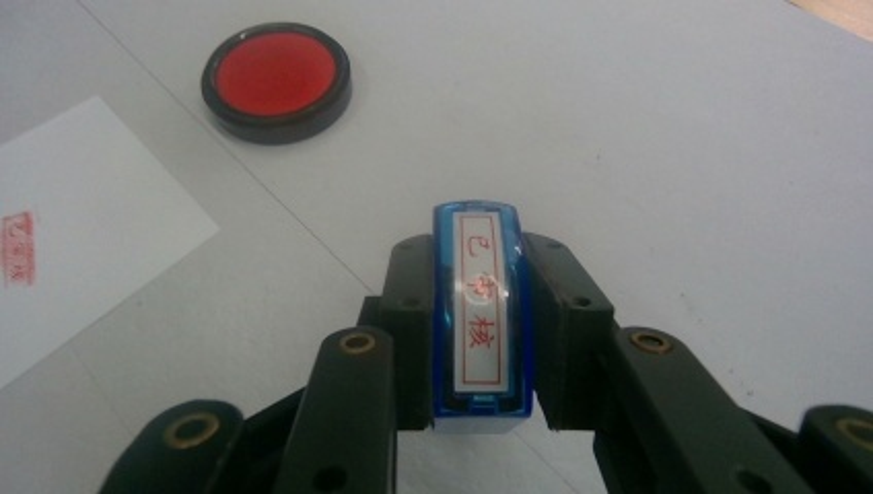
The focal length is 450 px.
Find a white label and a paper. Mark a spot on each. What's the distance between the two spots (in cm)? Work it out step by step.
White label: pixel (480, 272), depth ≈ 8.9 cm
Paper: pixel (103, 221), depth ≈ 18.4 cm
Difference across the image ≈ 14.8 cm
Depth difference = 18.4 − 8.9 = 9.5 cm
Total distance = √(difference across the image² + depth difference²) = √(14.8² + 9.5²) = 17.6 cm
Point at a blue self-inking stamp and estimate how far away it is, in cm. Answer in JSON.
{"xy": [482, 336], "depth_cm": 8.5}
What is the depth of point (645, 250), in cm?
18.5
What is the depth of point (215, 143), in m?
0.204
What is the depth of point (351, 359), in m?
0.067
